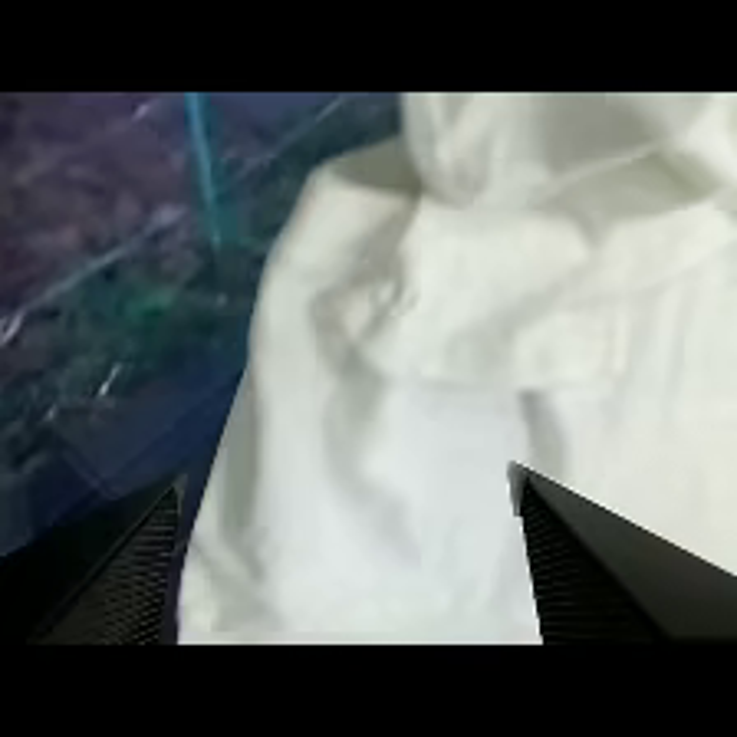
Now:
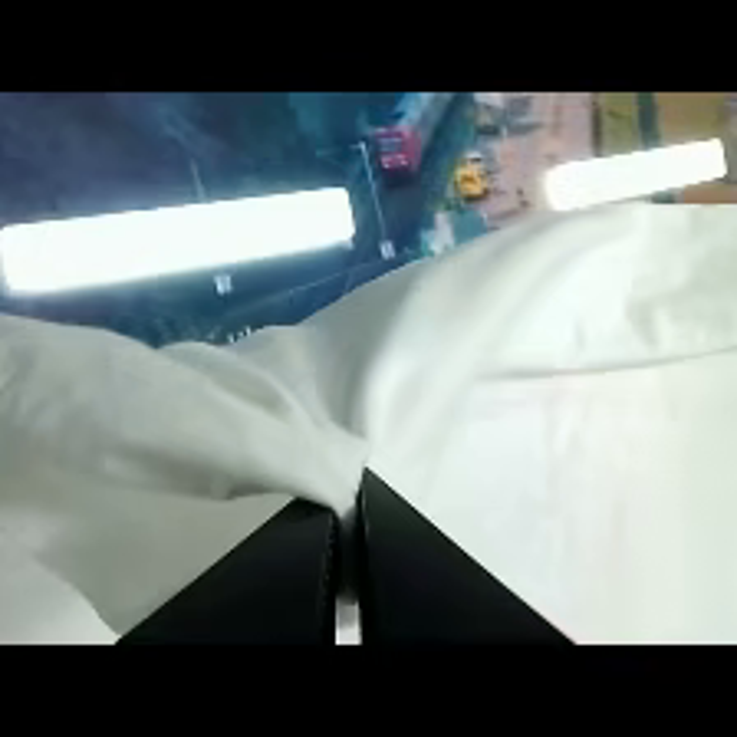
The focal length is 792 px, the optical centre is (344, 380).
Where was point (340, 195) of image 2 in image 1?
out of view
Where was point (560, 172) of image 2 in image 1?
out of view
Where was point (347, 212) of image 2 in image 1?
out of view
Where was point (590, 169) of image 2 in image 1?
out of view
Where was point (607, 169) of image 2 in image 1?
out of view
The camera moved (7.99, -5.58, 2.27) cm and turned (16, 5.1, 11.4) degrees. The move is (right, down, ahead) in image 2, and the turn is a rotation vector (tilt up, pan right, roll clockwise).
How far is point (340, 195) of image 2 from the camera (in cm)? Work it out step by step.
Same point in image 1: out of view, so can't triangulate
Depth ≈ 31.5 cm
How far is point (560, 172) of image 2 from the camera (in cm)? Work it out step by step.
Same point in image 1: out of view, so can't triangulate
Depth ≈ 37.3 cm
